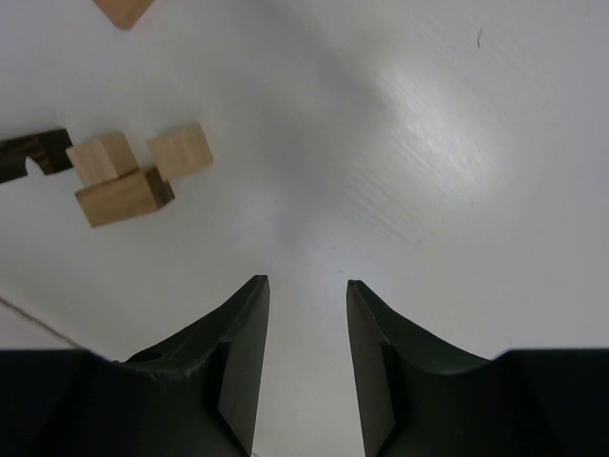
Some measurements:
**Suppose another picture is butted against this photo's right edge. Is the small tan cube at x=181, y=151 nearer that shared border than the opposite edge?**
No.

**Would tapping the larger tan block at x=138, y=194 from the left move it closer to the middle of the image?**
Yes.

